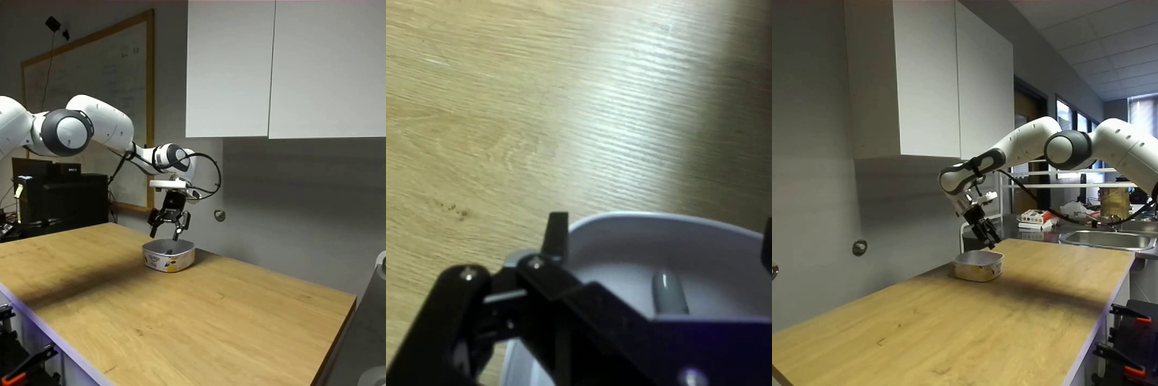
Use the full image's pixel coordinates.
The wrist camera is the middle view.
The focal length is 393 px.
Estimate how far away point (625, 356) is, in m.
0.07
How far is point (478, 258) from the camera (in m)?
0.28
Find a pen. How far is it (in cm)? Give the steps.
Location: (669, 293)
Endpoints: (652, 297), (682, 289)
Size in the image = √((682 - 652)² + (297 - 289)²) = 31 px
Physical size ≈ 2.0 cm
Distance = focal length × physical size / size in the image = 393 × 2.0 / 31 = 25.4 cm
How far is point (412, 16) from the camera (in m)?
0.33
